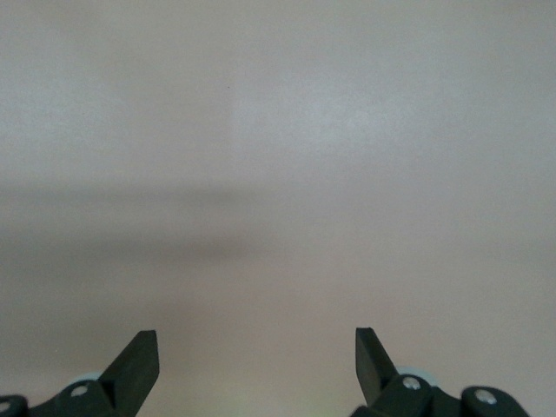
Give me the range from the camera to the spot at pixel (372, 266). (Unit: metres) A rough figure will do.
About 0.62 metres.
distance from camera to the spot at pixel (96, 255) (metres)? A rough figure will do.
Looks like 0.61 metres.
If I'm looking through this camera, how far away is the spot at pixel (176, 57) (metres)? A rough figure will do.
It's roughly 0.55 metres from the lens.
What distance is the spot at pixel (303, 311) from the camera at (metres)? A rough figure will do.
Its depth is about 0.64 metres.
